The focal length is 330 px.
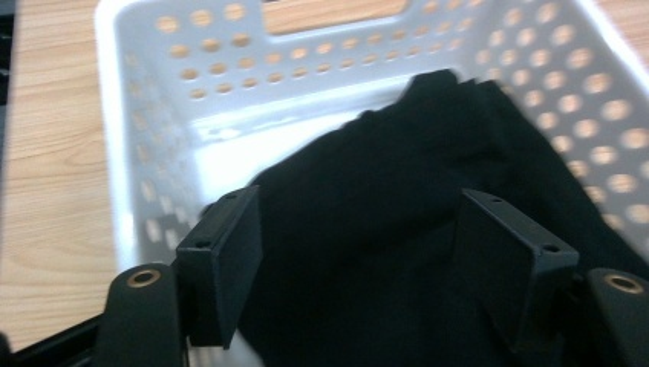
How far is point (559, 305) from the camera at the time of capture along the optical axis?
0.217ft

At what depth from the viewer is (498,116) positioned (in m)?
0.179

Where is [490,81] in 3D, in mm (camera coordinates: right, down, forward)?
(100, -62, 200)

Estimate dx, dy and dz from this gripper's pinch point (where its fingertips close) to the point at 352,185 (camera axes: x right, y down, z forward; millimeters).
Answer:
(3, -7, 32)

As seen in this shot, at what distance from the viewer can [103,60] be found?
4.86 inches

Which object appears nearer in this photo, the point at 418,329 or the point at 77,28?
the point at 418,329

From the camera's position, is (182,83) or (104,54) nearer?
(104,54)

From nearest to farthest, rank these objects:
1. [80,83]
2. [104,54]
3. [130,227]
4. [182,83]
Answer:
1. [130,227]
2. [104,54]
3. [182,83]
4. [80,83]

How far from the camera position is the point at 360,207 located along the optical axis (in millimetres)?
143

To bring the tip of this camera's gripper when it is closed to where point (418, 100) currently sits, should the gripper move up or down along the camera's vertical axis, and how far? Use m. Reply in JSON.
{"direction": "up", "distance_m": 0.047}

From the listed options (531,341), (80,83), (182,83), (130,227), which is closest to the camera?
(531,341)

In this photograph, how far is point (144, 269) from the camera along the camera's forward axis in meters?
0.067

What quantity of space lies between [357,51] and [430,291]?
0.138 meters

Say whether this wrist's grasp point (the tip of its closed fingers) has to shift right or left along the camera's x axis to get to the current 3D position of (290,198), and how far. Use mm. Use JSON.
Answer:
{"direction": "left", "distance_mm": 25}

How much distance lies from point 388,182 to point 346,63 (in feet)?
0.303

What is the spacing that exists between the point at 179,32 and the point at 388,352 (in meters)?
0.167

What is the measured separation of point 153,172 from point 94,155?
9.5 centimetres

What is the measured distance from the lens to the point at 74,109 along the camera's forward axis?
0.205 metres

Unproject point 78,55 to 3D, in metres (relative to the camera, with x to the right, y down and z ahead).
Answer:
(-0.164, -0.085, 0.220)

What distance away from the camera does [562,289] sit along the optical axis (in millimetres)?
66

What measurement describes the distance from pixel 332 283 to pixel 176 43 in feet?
0.432

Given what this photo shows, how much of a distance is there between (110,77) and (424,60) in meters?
0.179

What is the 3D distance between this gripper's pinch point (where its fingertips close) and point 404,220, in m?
0.042

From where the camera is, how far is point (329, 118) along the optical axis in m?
0.214

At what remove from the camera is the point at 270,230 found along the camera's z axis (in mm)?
140

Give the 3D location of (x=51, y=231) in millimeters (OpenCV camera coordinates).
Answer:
(-147, 26, 177)

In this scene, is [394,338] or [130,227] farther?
[394,338]
